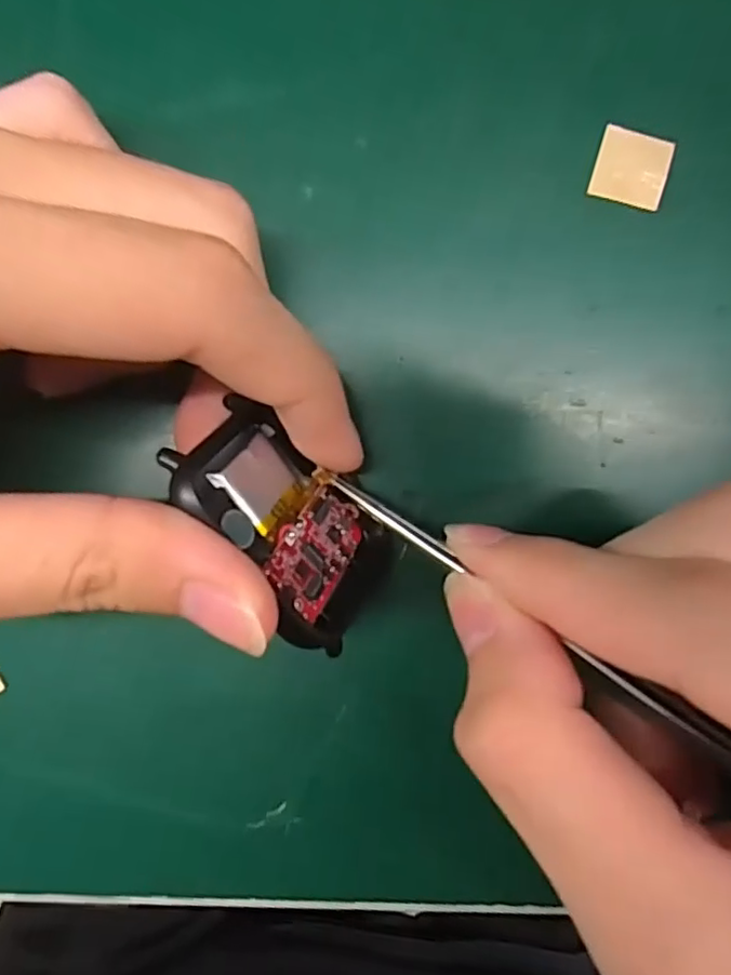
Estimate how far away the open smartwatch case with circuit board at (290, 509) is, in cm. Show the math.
Opposite edges: (156, 454), (342, 650)
True size ≈ 5.5 cm
Apparent size = √((342 - 156)² + (650 - 454)²) = 270 px
Focal length ≈ 660 px
Distance from the camera = focal length × true size / apparent size = 660 × 5.5 / 270 = 13.4 cm
